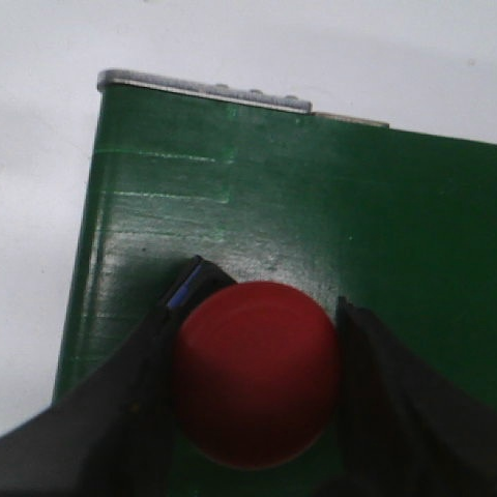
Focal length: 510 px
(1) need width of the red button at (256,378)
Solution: 3.7 cm
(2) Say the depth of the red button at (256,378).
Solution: 10.6 cm
